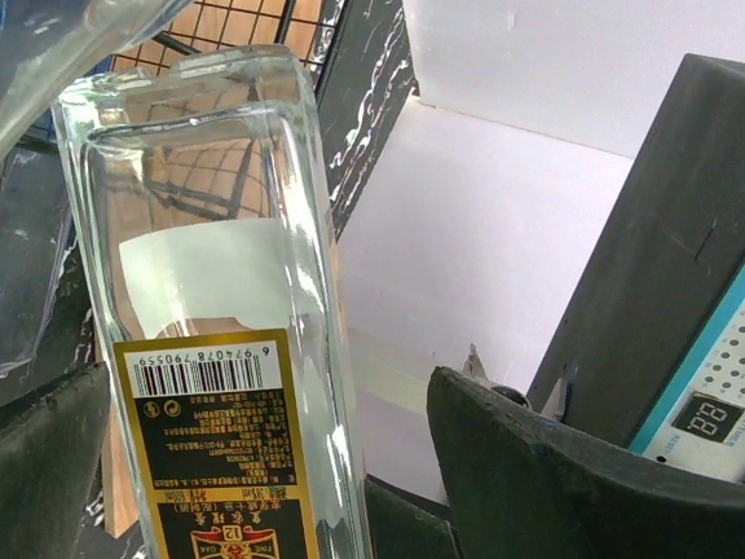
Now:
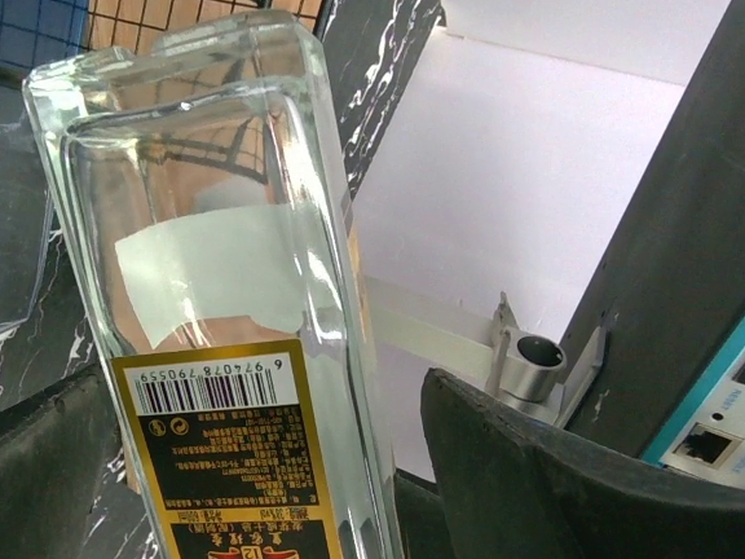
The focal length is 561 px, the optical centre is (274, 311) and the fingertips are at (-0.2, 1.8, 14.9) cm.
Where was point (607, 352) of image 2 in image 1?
[568, 402]
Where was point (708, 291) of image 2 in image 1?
[650, 347]
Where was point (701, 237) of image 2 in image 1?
[645, 298]
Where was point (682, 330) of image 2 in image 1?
[630, 381]
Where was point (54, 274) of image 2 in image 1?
[49, 317]
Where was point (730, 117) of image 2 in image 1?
[666, 194]
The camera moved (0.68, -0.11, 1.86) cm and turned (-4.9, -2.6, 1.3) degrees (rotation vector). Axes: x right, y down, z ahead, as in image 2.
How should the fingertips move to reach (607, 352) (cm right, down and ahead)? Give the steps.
Match in image 1: (568, 402)
Lens distortion: small
Without the rotation = (568, 402) rotated by (4.9, 2.6, -1.3) degrees = (600, 348)
Shift in x = 600 - 607 = -7 px, too small to triangulate
Depth ≈ 31.7 cm
Right of the camera ≈ 19.0 cm
Down from the camera ≈ 2.3 cm
From the fingertips = (right, down, depth) - fingertips = (19.0, 2.3, 31.7) - (-0.2, 1.8, 14.9) = (19.2, 0.5, 16.8) cm
Is that point where the fingertips would close? no
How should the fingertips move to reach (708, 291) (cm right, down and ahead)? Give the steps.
Match in image 1: (650, 347)
Lens distortion: small
Without the rotation = (650, 347) rotated by (4.9, 2.6, -1.3) degrees = (688, 290)
Shift in x = 688 - 708 = -20 px
Pixels from centre = 688 - 274 = 414 px
Depth = (focal length × move right - pixels from centre × move ahead) / shift = (561 × 0.68 - 414 × 1.86) / (-20) = (381.48 - 770.04) / (-20) = -388.56 / (-20) = 19.4 cm
Right of the camera ≈ 15.2 cm
Down from the camera ≈ -0.7 cm
From the fingertips = (right, down, depth) - fingertips = (15.2, -0.7, 19.4) - (-0.2, 1.8, 14.9) = (15.4, -2.5, 4.5) cm
Is that point where the fingertips would close? no
